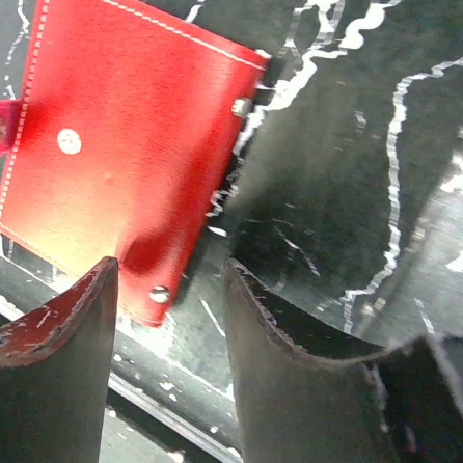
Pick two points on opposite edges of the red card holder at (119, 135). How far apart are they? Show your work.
Real size ≈ 10.3 cm
Edge pixels: (53, 263), (161, 11)
Size in pixels = √((161 − 53)² + (263 − 11)²) = 274 px
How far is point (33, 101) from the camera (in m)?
0.150
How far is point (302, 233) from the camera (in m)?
0.139
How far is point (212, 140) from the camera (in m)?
0.129
